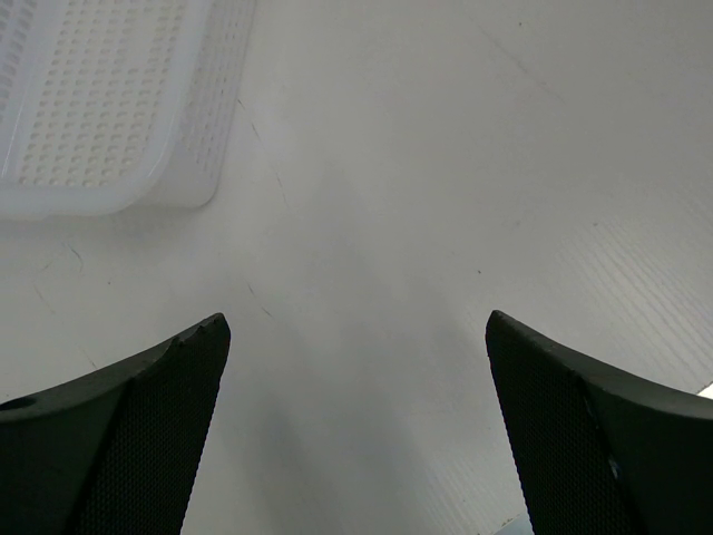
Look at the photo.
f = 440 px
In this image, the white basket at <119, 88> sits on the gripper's left.
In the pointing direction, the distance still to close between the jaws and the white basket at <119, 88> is 24 cm.
